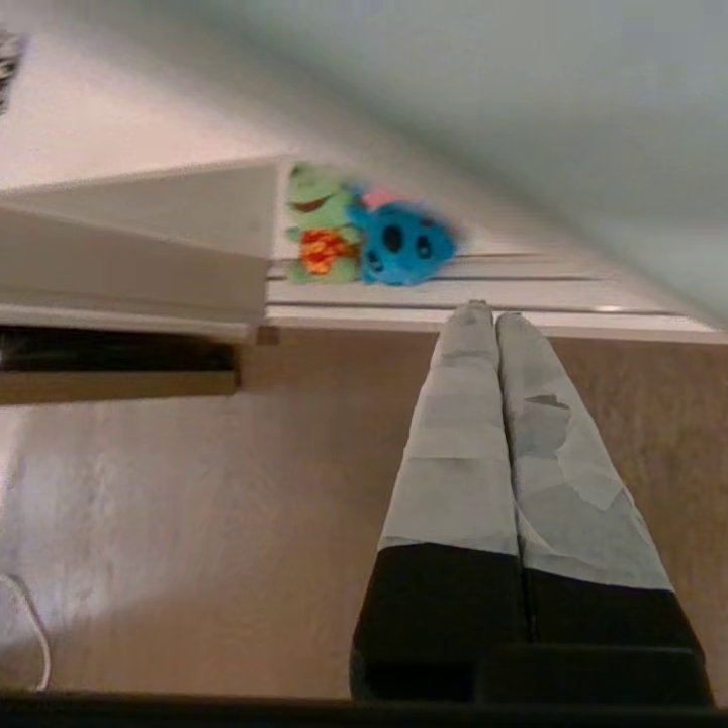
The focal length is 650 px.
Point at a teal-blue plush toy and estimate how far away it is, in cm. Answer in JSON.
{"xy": [407, 251], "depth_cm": 84.2}
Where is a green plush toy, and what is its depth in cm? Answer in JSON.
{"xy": [322, 198], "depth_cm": 90.6}
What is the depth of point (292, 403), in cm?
113.2
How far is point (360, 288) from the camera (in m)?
0.98
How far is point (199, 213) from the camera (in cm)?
92.0
